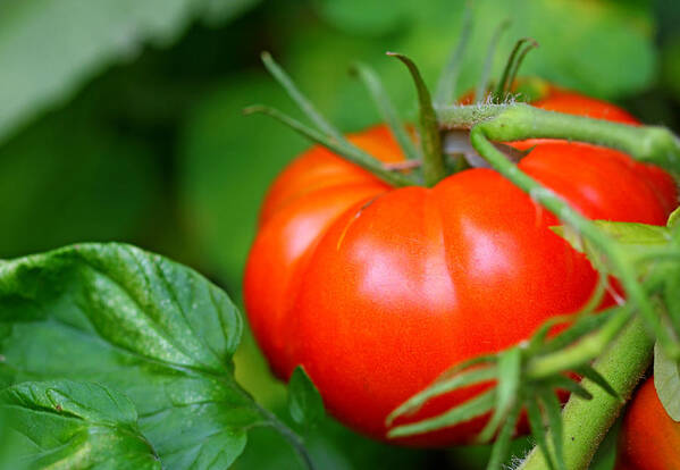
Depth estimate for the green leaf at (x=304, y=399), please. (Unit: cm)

It's 26.3 centimeters away.

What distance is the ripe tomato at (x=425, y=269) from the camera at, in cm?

Approximately 25.2 centimeters.

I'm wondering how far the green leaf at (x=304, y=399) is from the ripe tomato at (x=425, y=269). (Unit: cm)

roughly 3.6 centimeters

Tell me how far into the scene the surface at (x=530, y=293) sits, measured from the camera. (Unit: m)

Close to 0.247 meters.

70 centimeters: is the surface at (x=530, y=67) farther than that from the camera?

no

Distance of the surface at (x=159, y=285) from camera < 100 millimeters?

no

